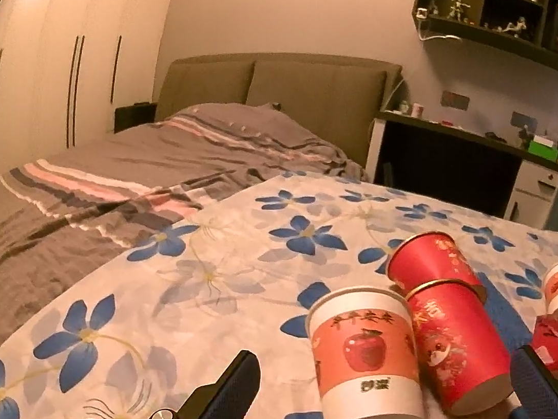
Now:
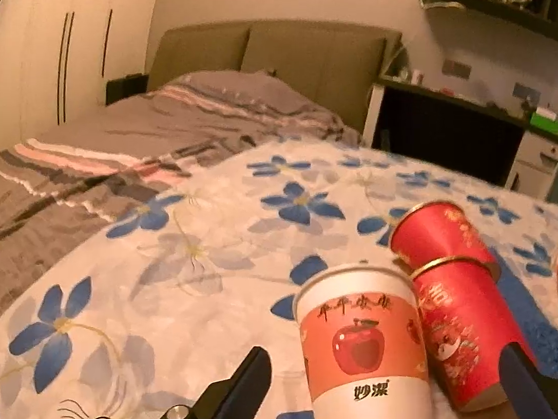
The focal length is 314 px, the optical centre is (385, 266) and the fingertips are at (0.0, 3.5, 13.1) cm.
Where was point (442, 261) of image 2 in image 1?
[432, 283]
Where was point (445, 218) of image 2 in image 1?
[436, 247]
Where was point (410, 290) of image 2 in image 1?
[405, 309]
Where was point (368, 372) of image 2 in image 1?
[373, 370]
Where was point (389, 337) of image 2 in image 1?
[390, 344]
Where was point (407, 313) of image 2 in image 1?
[404, 328]
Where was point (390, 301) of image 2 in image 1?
[391, 316]
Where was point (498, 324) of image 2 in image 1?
[485, 336]
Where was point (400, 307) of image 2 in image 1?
[398, 322]
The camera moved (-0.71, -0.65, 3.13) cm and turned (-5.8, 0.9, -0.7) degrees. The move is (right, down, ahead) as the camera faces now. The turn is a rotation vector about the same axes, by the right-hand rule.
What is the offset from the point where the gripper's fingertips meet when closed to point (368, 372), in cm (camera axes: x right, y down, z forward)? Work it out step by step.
Match in image 1: (373, 370)
Lens distortion: small
Corrected for the turn = (373, 370) rotated by (5.8, -0.9, 0.7) degrees = (367, 336)
Parallax in y = 336 - 372 = -36 px
Pixels from centre = 336 - 266 = 70 px
Depth = (focal length * move down - pixels from centre * move ahead) / parallax = (314 * (-0.65) - 70 * 3.13) / (-36) = (-204.1 - 219.1) / (-36) = -423.2 / (-36) = 11.8 cm
Right of the camera ~ -0.7 cm
Down from the camera ~ 4.2 cm
Offset = (right, down, depth) - fingertips = (-0.7, 4.2, 11.8) - (0.0, 3.5, 13.1) = (-0.7, 0.7, -1.3) cm
Is that point where the fingertips would close? yes
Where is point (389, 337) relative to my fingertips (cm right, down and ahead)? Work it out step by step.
Match in image 1: (390, 344)
Lens distortion: small
Corrected for the turn = (390, 344) rotated by (5.8, -0.9, 0.7) degrees = (384, 311)
Parallax in y = 311 - 337 = -26 px
Pixels from centre = 311 - 266 = 45 px
Depth = (focal length * move down - pixels from centre * move ahead) / parallax = (314 * (-0.65) - 45 * 3.13) / (-26) = (-204.1 - 140.85) / (-26) = -344.95 / (-26) = 13.3 cm
Right of the camera = (x - centre x) * depth / focal length = (389 - 385) * 13.3 / 314 = 0.2 cm
Down from the camera = (y - centre y) * depth / focal length = (337 - 266) * 13.3 / 314 = 3.0 cm
Offset = (right, down, depth) - fingertips = (0.2, 3.0, 13.3) - (0.0, 3.5, 13.1) = (0.2, -0.5, 0.2) cm
Is that point where the fingertips would close? yes
